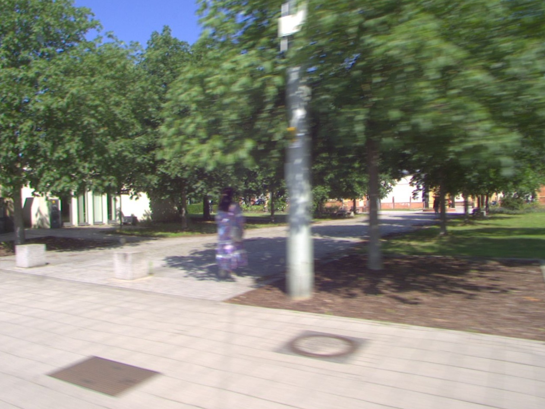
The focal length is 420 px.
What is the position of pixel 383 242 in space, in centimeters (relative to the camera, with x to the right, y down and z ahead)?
(359, 121, 1392)

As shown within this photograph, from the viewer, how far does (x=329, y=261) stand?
10.1 m

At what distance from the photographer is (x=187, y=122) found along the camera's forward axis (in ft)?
23.6

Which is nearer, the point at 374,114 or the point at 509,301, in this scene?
the point at 374,114

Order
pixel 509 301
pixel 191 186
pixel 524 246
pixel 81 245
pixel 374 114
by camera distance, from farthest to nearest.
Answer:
pixel 191 186 > pixel 81 245 > pixel 524 246 > pixel 509 301 > pixel 374 114

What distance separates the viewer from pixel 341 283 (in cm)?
718

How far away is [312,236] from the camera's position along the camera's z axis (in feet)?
55.6

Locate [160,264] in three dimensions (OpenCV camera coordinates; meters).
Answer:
(-2.65, 1.37, 9.85)

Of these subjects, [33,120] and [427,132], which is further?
[33,120]

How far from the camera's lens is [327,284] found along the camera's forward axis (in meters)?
7.12

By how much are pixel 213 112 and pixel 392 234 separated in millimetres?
13458

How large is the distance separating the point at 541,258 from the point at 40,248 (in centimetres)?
1413

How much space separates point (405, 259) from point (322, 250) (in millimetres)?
2725

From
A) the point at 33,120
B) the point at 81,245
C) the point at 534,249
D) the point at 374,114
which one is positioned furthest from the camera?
the point at 81,245

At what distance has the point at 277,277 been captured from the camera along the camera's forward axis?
260 inches

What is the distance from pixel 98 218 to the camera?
81.9ft

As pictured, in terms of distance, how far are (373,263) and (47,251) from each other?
9.86m

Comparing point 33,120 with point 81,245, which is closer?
point 33,120

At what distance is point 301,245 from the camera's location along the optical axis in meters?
13.6

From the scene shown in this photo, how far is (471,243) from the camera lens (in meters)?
13.2

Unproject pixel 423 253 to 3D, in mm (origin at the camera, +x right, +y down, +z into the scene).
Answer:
(3767, 1190, 10751)

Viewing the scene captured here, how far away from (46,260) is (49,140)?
3547mm

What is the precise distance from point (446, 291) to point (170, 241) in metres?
10.9
